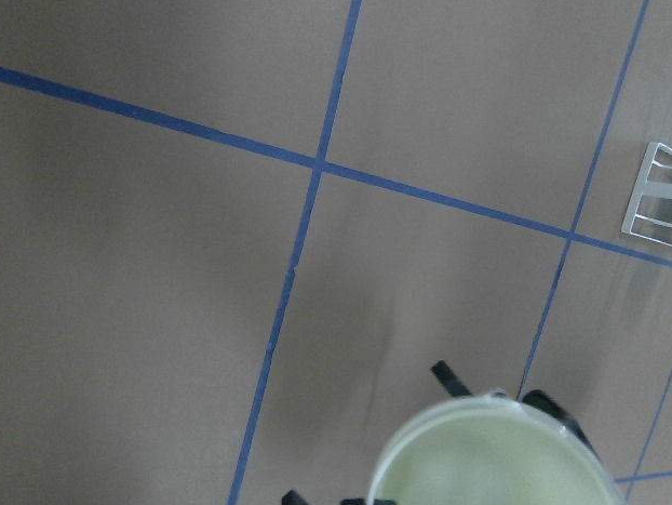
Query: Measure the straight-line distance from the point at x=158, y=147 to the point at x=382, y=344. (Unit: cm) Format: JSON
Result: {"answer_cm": 31.6}
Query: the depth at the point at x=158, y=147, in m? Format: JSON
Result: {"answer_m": 0.408}
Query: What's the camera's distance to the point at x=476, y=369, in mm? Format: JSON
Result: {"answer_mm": 651}
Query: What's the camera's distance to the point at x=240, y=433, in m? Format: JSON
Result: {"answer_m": 0.505}
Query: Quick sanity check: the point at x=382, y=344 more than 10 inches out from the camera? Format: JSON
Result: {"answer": true}
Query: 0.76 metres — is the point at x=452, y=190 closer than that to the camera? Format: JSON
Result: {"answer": true}
